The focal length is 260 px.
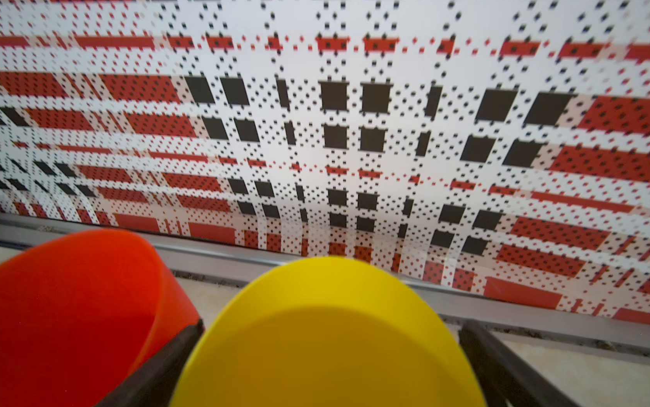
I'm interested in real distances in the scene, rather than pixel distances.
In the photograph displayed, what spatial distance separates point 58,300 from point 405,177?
221mm

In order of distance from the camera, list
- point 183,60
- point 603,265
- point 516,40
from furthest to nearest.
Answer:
1. point 603,265
2. point 183,60
3. point 516,40

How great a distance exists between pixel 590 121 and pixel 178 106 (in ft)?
0.969

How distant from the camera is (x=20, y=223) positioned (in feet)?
1.240

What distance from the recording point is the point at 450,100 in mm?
170

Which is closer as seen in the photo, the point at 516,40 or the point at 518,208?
the point at 516,40

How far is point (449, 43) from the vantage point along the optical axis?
15.0 cm

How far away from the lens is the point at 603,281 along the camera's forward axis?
9.24 inches

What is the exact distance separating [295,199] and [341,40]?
0.144 m

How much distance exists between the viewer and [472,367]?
3.48 inches

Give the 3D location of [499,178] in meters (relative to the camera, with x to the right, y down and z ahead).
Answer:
(0.135, -0.019, 0.200)

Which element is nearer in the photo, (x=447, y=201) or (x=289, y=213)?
(x=447, y=201)

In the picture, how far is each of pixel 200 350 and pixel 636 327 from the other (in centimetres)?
36.8

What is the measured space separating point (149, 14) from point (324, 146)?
0.145 metres

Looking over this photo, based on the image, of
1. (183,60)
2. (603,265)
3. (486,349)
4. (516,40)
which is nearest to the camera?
(486,349)

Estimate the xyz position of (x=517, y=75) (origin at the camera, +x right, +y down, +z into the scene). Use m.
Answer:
(0.115, -0.071, 0.153)

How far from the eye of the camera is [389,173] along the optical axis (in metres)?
0.220

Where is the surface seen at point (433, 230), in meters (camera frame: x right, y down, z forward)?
(0.105, 0.024, 0.253)

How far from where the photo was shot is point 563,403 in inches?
2.39

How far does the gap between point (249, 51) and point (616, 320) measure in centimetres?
39.1

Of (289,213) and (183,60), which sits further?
(289,213)

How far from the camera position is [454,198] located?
22.2 cm

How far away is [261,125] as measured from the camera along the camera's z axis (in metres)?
0.213
